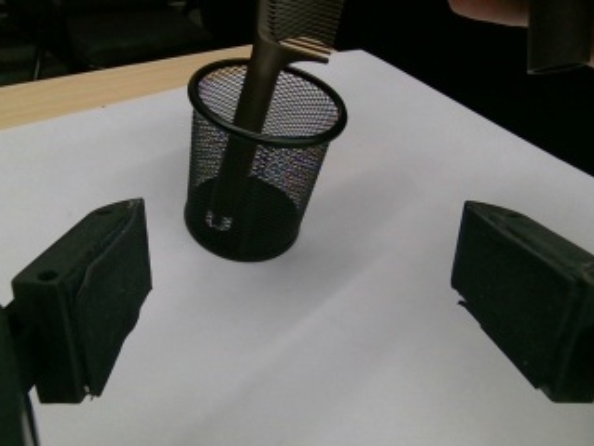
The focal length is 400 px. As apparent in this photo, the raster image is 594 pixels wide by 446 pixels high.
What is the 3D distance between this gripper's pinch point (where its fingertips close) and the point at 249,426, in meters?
0.131

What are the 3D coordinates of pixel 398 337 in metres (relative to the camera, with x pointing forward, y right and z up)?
(0.254, 0.063, -0.071)

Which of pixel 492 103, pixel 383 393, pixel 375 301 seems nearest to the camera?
pixel 383 393

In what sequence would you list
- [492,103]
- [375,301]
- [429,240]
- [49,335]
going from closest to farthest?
1. [49,335]
2. [375,301]
3. [429,240]
4. [492,103]

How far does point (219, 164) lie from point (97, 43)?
0.862 meters

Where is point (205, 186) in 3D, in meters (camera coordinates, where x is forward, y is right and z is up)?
(0.237, -0.055, 0.021)

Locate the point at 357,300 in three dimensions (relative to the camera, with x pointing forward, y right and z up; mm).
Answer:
(266, 39, -50)

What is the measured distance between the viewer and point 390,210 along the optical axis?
34.0cm

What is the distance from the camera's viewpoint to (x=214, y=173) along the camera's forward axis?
22.5 cm

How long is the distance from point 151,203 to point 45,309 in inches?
8.95

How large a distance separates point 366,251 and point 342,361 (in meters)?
0.092

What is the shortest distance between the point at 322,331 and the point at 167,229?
0.122 meters

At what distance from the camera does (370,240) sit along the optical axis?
30.9 cm

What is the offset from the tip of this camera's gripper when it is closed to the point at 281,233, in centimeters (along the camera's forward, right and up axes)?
(15.0, -1.5, -0.5)

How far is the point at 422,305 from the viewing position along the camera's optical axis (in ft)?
0.907

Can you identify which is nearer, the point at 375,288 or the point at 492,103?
the point at 375,288

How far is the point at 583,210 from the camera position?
413 millimetres

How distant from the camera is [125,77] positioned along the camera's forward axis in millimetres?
431

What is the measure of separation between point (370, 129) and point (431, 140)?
0.229ft

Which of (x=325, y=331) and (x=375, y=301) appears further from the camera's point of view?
(x=375, y=301)

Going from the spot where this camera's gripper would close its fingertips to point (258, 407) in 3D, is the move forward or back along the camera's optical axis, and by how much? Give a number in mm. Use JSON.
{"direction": "forward", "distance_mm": 91}

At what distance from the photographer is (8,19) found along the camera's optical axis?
5.533 feet

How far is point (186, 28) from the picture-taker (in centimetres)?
102.9

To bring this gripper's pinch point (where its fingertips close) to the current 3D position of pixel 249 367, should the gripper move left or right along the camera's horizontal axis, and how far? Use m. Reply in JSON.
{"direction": "left", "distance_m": 0.030}

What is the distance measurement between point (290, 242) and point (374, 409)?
0.381 ft

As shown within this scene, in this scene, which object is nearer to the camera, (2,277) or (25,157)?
(2,277)

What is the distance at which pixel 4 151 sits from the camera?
0.283 m
